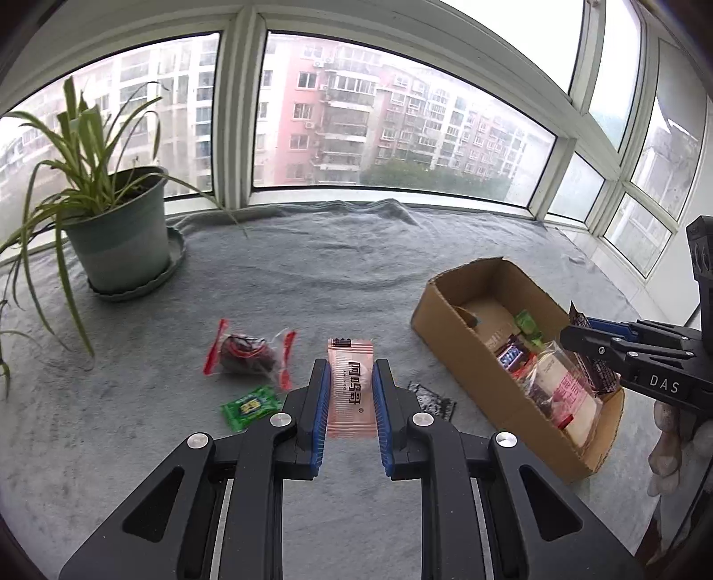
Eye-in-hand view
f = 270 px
How far back from the lens is the spot at pixel (495, 134)? I need it in cm.
51.9 centimetres
Is the spot at pixel (180, 116) more distant from the camera than 62 centimetres?
No
what is distance of the spot at pixel (405, 497) to the camera
I need it in cm.
16.4 centimetres
Give me the range from the camera to the spot at pixel (189, 326). I need it in cm.
24.0 centimetres
Find the depth of the spot at pixel (477, 293). I need it in cm.
34.6 centimetres
